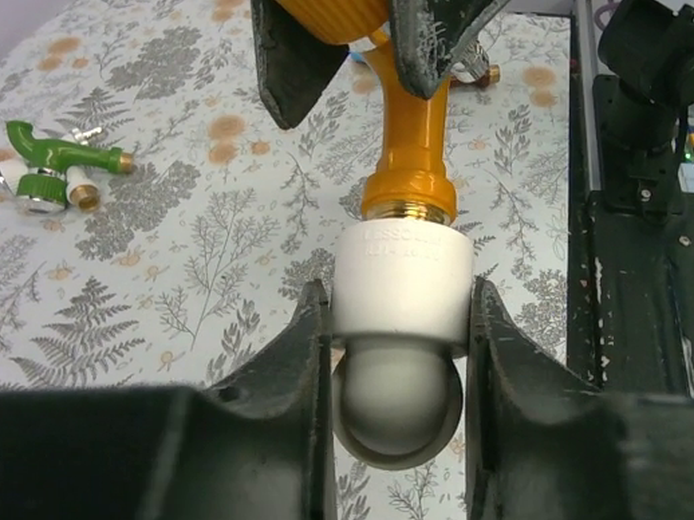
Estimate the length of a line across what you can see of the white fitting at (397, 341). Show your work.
True span ≈ 5.9 cm
Opposite edges: (387, 468), (408, 218)
Span in the image = √((408 − 387)² + (468 − 218)²) = 251 px
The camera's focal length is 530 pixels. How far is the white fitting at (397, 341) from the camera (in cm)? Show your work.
Depth = focal length × true span / span in the image = 530 × 5.9 / 251 = 12.5 cm
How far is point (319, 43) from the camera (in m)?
0.156
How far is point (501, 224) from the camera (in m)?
0.473
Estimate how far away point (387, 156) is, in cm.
14.5
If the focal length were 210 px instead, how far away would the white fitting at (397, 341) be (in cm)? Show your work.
Depth = focal length × true span / span in the image = 210 × 5.9 / 251 = 4.9 cm
